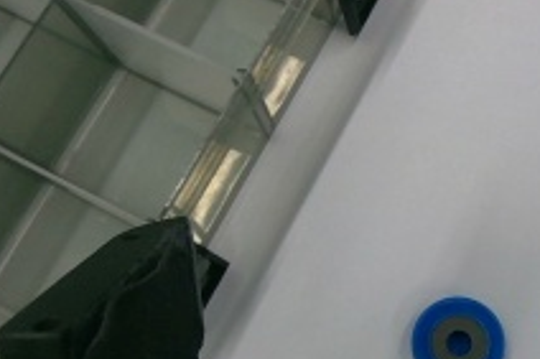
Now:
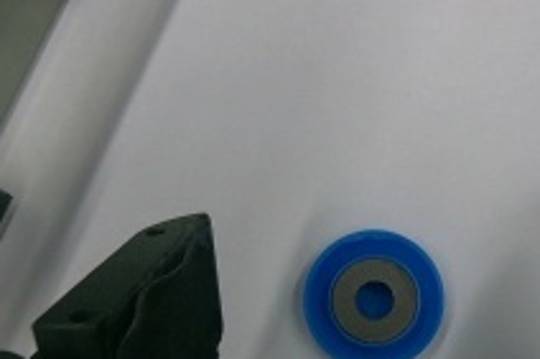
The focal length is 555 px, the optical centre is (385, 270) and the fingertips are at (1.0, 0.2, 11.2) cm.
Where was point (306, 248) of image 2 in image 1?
[412, 308]
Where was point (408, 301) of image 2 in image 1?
[481, 342]
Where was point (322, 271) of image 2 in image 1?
[423, 324]
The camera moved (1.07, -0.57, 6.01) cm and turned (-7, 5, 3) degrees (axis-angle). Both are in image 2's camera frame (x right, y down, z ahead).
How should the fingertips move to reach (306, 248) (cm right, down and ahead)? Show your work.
Match in image 1: (412, 308)
Lens distortion: small
Corrected for the turn = (412, 308) rotated by (7, -5, -3) degrees = (364, 240)
Shift in x = 364 − 306 = 58 px
Pixels from centre = 364 − 385 = -21 px
Depth = (focal length × move right − pixels from centre × move ahead) / shift = (555 × 1.07 − (-21) × 6.01) / 58 = (593.85 − (-126.21)) / 58 = 720.06 / 58 = 12.4 cm
Right of the camera = (x − centre x) × depth / focal length = (306 − 385) × 12.4 / 555 = -1.8 cm
Down from the camera = (y − centre y) × depth / focal length = (248 − 270) × 12.4 / 555 = -0.5 cm
From the fingertips = (right, down, depth) − fingertips = (-1.8, -0.5, 12.4) − (1.0, 0.2, 11.2) = (-2.8, -0.7, 1.2) cm
Between the fingers? maybe
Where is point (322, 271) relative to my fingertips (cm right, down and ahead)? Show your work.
Match in image 1: (423, 324)
Lens distortion: small
Corrected for the turn = (423, 324) rotated by (7, -5, -3) degrees = (375, 255)
Shift in x = 375 − 322 = 53 px
Pixels from centre = 375 − 385 = -10 px
Depth = (focal length × move right − pixels from centre × move ahead) / shift = (555 × 1.07 − (-10) × 6.01) / 53 = (593.85 − (-60.1)) / 53 = 653.95 / 53 = 12.3 cm
Right of the camera = (x − centre x) × depth / focal length = (322 − 385) × 12.3 / 555 = -1.4 cm
Down from the camera = (y − centre y) × depth / focal length = (271 − 270) × 12.3 / 555 = 0.0 cm
From the fingertips = (right, down, depth) − fingertips = (-1.4, 0.0, 12.3) − (1.0, 0.2, 11.2) = (-2.4, -0.2, 1.1) cm
Between the fingers? maybe
